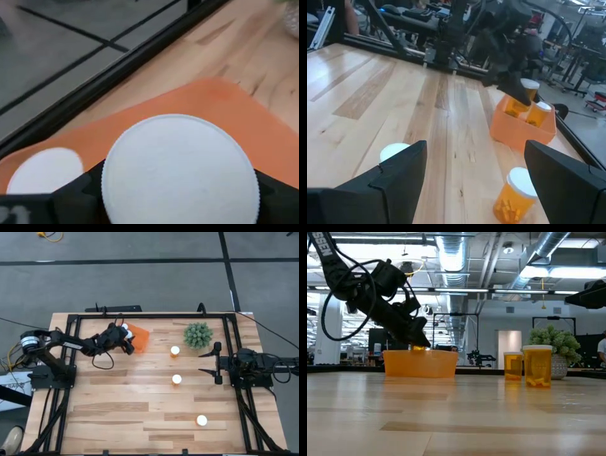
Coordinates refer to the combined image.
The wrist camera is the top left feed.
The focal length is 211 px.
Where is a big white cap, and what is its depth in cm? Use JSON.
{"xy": [179, 175], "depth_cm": 6.0}
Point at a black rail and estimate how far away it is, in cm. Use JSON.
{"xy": [101, 82], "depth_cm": 27.0}
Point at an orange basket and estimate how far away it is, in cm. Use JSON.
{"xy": [225, 111], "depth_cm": 15.9}
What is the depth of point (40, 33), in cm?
247.3
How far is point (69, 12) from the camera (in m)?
2.789
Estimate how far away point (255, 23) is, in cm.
35.3
